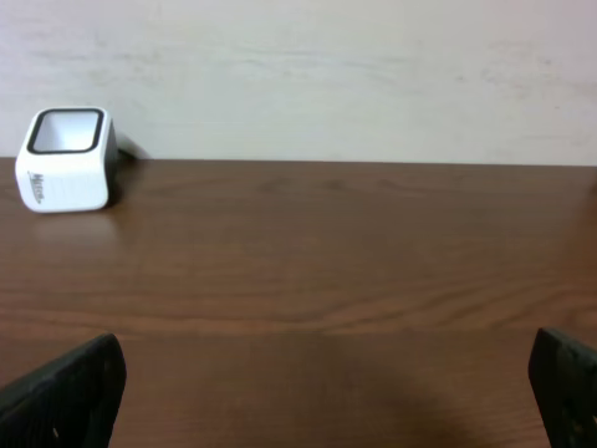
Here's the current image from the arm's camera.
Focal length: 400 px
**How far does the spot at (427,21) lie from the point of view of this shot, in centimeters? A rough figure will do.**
52 cm

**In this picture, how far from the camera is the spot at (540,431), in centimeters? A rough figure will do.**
25 cm

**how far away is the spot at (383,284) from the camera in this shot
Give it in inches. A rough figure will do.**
15 in

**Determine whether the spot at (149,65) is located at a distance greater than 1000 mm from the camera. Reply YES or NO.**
NO

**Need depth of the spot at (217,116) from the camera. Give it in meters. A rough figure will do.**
0.57 m

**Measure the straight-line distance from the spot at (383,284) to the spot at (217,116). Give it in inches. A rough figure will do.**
14 in

